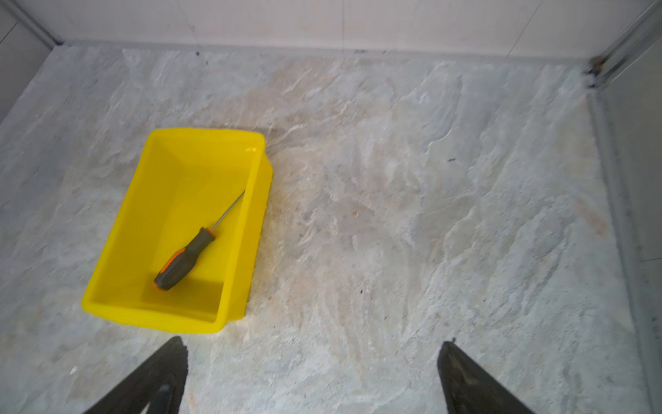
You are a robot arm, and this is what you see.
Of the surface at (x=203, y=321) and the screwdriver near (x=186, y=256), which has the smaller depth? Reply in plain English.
In the comparison between the surface at (x=203, y=321) and the screwdriver near (x=186, y=256), the closer to the camera is the surface at (x=203, y=321).

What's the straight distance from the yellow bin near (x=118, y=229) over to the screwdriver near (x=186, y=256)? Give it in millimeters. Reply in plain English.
Measured in 3D, the distance from the yellow bin near (x=118, y=229) to the screwdriver near (x=186, y=256) is 87 mm.

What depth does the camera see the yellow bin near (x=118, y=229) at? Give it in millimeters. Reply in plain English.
Relative to the camera, the yellow bin near (x=118, y=229) sits at a depth of 305 mm.

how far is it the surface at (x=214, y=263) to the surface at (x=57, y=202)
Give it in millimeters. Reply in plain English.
The Euclidean distance from the surface at (x=214, y=263) to the surface at (x=57, y=202) measures 335 mm.

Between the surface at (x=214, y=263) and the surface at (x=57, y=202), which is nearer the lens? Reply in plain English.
Depth-wise, of the surface at (x=57, y=202) and the surface at (x=214, y=263), the nearer is the surface at (x=214, y=263).

